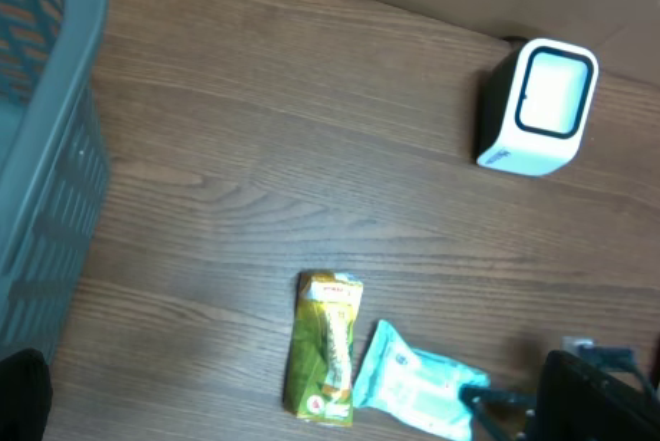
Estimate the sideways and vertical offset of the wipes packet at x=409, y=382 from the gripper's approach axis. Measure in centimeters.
Right 11.9 centimeters, then down 27.5 centimeters.

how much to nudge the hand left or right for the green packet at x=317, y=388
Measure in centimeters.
Right 2.8 centimeters.

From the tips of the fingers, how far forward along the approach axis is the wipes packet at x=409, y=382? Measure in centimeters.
26.1 centimeters.

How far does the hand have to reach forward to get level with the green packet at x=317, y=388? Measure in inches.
9.2 inches.

